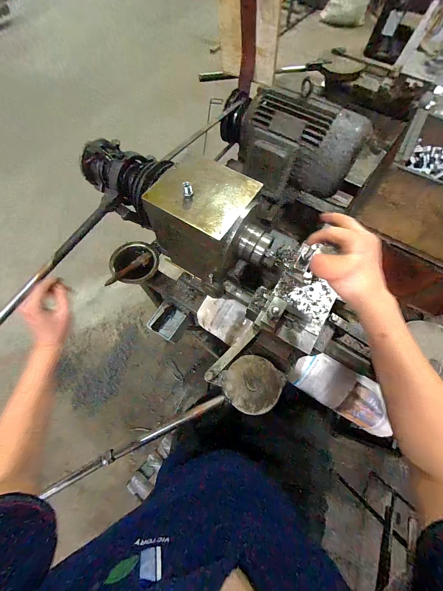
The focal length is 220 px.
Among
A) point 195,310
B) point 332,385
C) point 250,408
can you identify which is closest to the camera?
point 250,408

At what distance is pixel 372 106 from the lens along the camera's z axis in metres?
0.884

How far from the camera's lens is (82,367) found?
4.073ft

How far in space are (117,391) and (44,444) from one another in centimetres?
36.1

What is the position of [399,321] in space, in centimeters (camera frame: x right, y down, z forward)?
(21.1, 3.1, 26.5)

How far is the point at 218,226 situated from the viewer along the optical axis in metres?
0.387

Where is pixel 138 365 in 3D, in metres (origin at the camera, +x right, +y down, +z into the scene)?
(-0.488, 0.413, 1.311)

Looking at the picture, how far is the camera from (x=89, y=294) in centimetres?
133.4

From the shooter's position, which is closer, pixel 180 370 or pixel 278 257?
pixel 278 257

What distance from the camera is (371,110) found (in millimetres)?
900

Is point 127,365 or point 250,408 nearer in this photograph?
point 250,408

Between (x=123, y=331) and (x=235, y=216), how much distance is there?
1.182 meters

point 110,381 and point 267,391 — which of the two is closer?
point 267,391

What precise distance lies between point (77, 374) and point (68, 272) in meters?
0.555

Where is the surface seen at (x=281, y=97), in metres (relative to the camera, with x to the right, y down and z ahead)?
(0.147, -0.485, 0.545)

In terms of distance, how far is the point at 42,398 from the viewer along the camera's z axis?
105.2 cm

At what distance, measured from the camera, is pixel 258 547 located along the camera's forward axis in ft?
1.186

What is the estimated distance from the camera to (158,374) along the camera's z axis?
1.267 meters

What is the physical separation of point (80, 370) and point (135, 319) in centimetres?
39.4

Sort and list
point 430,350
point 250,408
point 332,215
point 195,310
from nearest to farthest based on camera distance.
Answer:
point 332,215
point 250,408
point 430,350
point 195,310

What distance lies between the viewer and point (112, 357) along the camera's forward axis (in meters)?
1.292

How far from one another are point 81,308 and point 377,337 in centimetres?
144.9

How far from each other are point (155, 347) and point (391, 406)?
4.152 ft
